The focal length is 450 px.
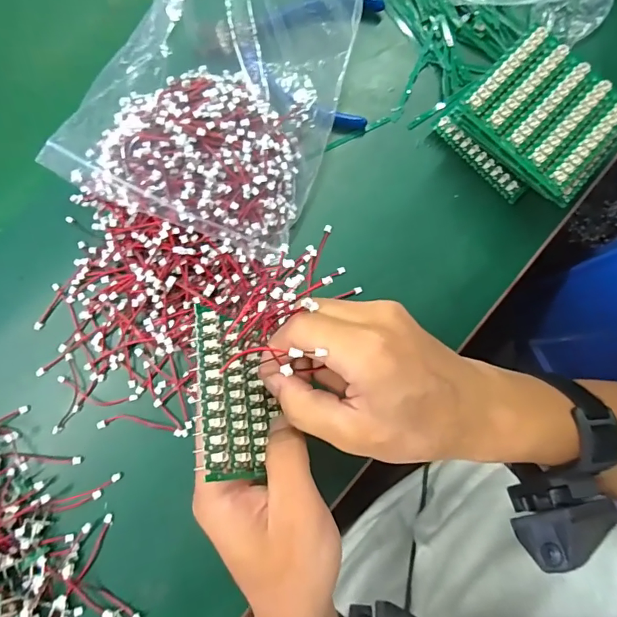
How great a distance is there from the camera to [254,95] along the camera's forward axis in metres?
0.29

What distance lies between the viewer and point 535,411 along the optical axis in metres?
0.24

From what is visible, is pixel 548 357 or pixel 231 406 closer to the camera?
pixel 231 406

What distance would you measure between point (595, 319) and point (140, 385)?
0.51 metres

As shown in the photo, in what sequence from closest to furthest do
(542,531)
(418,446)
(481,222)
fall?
(418,446)
(542,531)
(481,222)

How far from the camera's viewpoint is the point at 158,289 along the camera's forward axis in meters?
0.29

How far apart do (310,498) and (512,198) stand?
24.7 centimetres

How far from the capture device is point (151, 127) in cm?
26.7

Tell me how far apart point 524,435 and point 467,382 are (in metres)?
0.04

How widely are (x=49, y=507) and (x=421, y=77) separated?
0.40 meters

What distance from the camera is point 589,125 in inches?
11.36

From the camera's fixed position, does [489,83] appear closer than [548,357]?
Yes

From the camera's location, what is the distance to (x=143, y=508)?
0.982ft

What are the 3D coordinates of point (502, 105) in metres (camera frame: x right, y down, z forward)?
(0.126, -0.133, 0.287)

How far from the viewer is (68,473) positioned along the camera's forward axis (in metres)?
0.31

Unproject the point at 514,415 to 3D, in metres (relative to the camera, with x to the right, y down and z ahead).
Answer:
(0.105, 0.054, 0.232)

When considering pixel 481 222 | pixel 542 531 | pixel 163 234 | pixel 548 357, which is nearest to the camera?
pixel 542 531

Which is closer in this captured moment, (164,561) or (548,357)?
(164,561)

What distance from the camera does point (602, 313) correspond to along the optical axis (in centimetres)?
51.7

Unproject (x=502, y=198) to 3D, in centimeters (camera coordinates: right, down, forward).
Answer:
(14.1, -8.1, 32.4)

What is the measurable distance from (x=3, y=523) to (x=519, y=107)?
420 mm

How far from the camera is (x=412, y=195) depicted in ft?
1.09

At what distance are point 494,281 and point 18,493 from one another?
35.0cm
